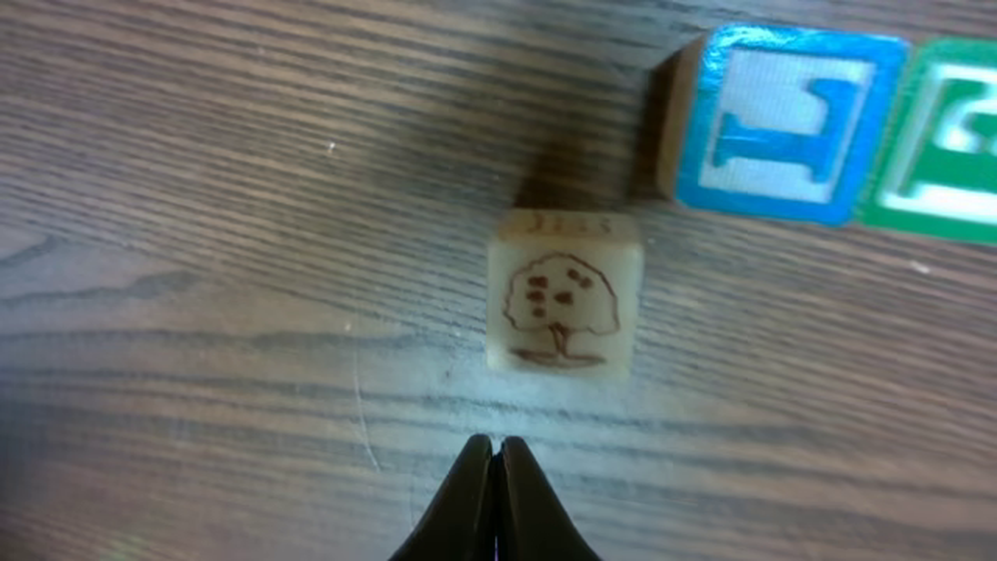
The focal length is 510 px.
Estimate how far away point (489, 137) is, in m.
0.122
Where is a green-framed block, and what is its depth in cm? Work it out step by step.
Position in the image: (932, 181)
Endpoints: (928, 42), (928, 234)
Size in pixels = 234 - 42 = 192 px
Real size ~ 3.0 cm
Distance from the camera = focal length * real size / size in pixels = 510 * 3.0 / 192 = 8.0 cm
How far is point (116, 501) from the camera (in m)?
0.190
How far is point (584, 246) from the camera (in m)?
0.094
